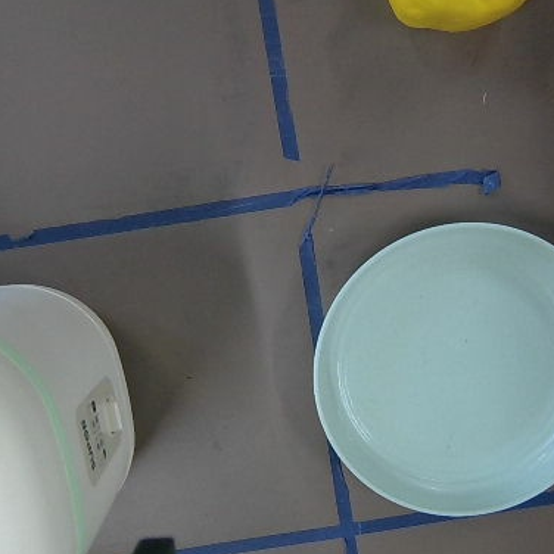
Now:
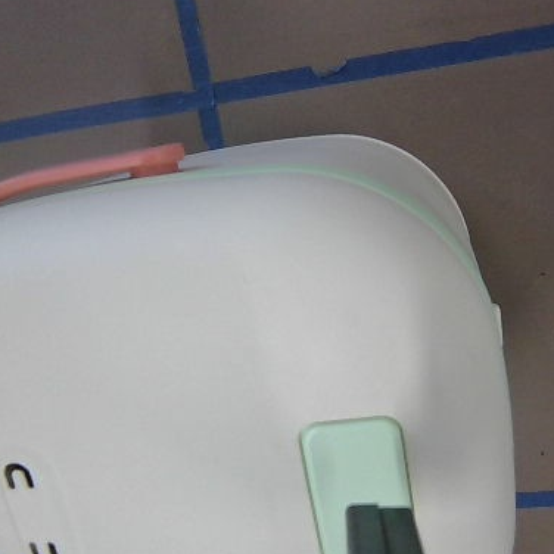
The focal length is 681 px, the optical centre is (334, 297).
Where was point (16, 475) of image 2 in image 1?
out of view
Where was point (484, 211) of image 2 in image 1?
[141, 334]
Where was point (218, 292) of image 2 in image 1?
out of view
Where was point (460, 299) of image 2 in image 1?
[9, 398]
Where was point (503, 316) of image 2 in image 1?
[164, 409]
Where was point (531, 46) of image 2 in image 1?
[160, 223]
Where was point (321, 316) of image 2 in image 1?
out of view
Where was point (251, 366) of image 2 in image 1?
out of view
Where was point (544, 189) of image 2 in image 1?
[181, 317]
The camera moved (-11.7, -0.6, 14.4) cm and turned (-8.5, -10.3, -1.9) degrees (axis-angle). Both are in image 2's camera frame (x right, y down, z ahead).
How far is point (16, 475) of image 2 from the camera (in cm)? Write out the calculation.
Match in image 1: out of view, so can't triangulate
Depth ≈ 18.5 cm
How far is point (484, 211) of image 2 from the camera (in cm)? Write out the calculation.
Match in image 1: (141, 334)
Lens distortion: small
Corrected for the turn = (141, 334) rotated by (8.5, 10.3, 1.9) degrees = (268, 229)
Parallax in x = 268 − 484 = -216 px
Pixels from centre = 268 − 334 = -66 px
Depth = (focal length × move right − pixels from centre × move ahead) / parallax = (681 × (-11.7) − (-66) × 14.4) / (-216) = (-7967.7 − (-950.4)) / (-216) = -7017.3 / (-216) = 32.5 cm
